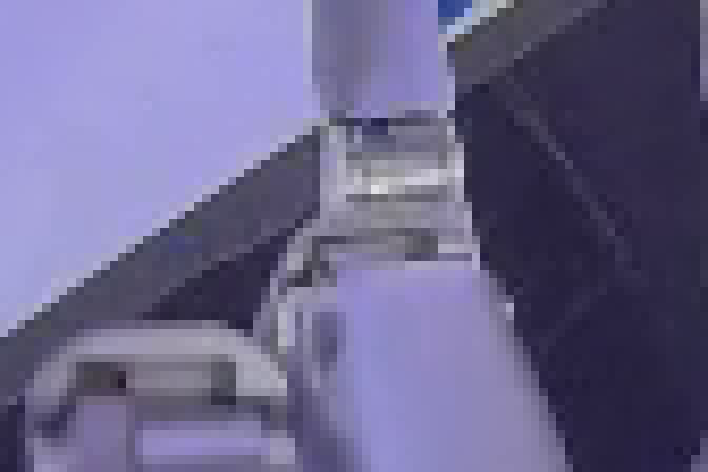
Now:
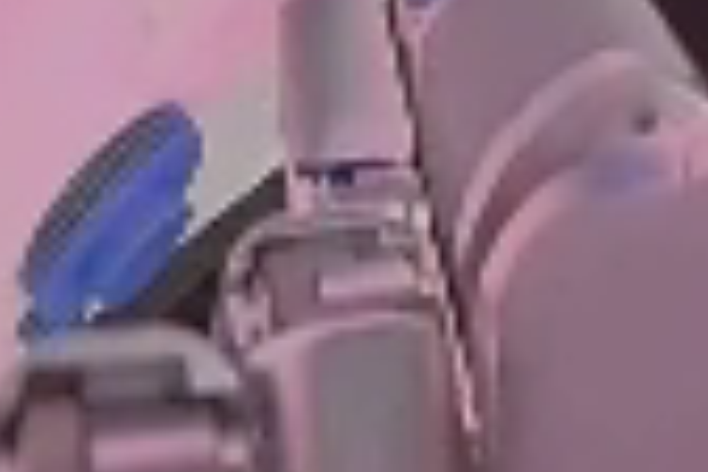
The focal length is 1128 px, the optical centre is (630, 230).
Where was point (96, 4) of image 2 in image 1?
out of view
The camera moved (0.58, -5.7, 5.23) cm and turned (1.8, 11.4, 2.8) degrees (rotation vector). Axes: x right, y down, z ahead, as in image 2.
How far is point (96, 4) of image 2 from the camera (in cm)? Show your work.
Same point in image 1: out of view, so can't triangulate
Depth ≈ 22.3 cm
